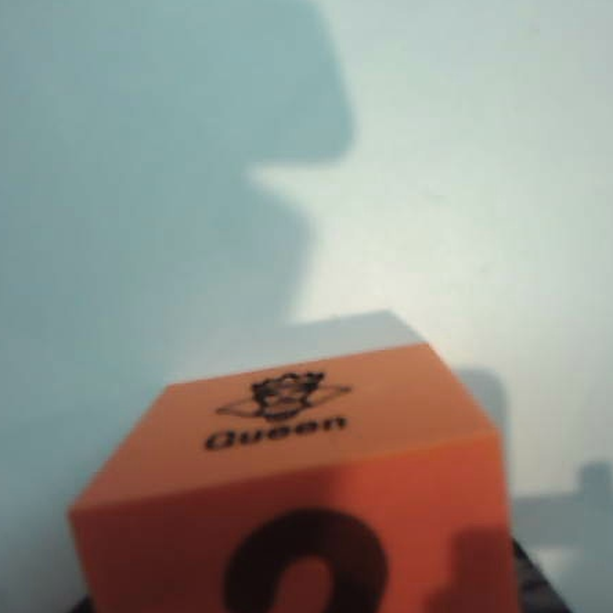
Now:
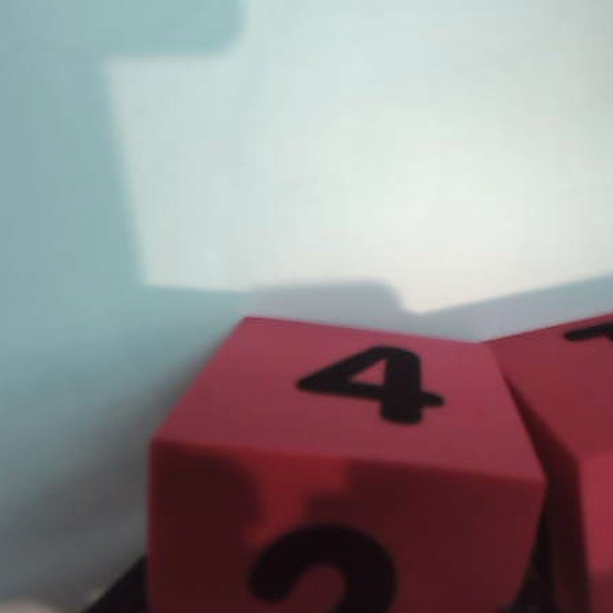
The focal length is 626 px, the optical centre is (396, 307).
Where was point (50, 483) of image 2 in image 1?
out of view
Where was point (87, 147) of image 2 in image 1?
out of view
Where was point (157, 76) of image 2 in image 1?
out of view
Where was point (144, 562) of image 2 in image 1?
on the gripper
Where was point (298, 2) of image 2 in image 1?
out of view
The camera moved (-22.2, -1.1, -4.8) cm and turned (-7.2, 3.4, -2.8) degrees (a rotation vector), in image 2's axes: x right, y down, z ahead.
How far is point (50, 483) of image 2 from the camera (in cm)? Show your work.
Match in image 1: out of view, so can't triangulate
Estimated depth ≈ 12.9 cm
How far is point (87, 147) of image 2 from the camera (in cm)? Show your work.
Match in image 1: out of view, so can't triangulate
Estimated depth ≈ 11.1 cm
